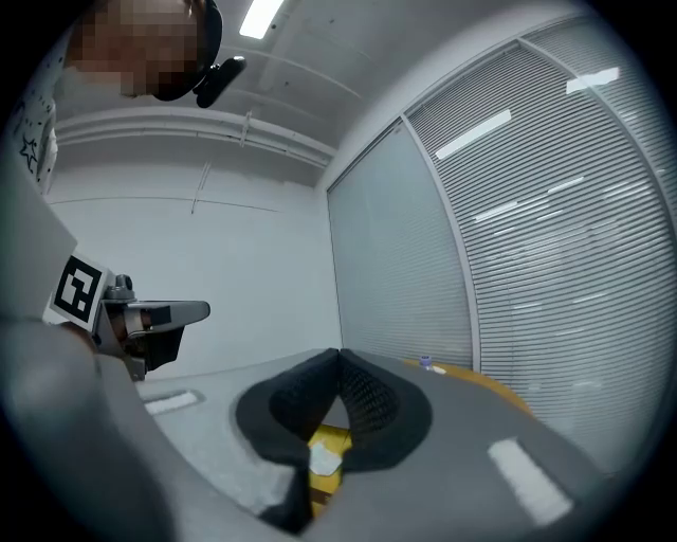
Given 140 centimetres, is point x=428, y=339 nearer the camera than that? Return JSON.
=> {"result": true}
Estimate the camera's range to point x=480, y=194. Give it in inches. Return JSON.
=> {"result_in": 23.3}
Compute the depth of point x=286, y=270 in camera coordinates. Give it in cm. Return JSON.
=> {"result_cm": 153.6}
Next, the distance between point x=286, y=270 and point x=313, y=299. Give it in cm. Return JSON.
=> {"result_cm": 39.8}
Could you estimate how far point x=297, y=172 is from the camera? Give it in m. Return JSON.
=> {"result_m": 2.011}
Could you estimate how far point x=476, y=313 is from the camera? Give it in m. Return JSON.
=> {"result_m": 0.593}
